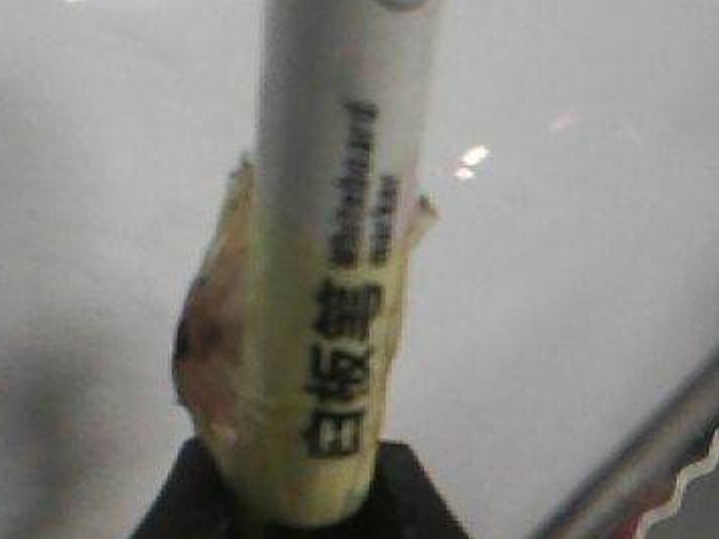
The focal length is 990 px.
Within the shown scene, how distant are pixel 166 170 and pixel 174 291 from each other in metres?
0.020

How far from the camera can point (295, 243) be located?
0.079 meters

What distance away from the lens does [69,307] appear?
142 millimetres

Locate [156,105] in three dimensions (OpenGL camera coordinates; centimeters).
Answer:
(-3.0, 2.4, -14.4)

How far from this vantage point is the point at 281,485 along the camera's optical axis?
0.091m

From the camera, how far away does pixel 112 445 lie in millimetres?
153

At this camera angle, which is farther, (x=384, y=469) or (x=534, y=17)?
(x=534, y=17)

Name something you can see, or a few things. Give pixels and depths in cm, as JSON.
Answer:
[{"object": "white whiteboard marker", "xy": [352, 152], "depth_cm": 7.5}]

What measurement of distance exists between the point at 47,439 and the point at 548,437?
14.7 cm

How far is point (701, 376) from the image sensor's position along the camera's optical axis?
32.9 cm

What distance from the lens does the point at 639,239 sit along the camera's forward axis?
27.2cm

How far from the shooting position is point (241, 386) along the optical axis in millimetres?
90

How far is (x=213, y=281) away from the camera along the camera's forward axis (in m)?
0.094

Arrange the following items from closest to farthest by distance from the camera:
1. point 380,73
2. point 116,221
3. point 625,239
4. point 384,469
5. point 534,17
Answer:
point 380,73, point 384,469, point 116,221, point 534,17, point 625,239

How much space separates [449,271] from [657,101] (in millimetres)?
91

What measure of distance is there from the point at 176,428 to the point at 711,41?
194mm

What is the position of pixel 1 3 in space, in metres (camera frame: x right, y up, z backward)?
(-0.045, 0.034, -0.123)

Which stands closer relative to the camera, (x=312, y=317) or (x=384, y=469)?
(x=312, y=317)
